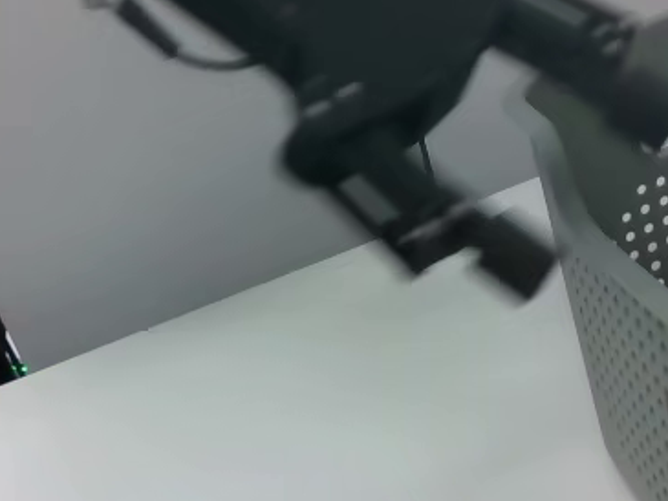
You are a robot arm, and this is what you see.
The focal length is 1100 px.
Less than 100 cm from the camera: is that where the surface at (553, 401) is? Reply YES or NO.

YES.

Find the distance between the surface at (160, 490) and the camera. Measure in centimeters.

It's roughly 63.5 cm from the lens.

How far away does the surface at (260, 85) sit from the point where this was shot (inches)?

Somewhere near 35.1 in.

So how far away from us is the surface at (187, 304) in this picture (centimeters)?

94.7 cm, roughly.

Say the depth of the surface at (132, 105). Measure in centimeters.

Depth: 87.5 cm.

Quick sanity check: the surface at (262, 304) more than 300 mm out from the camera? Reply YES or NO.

YES.

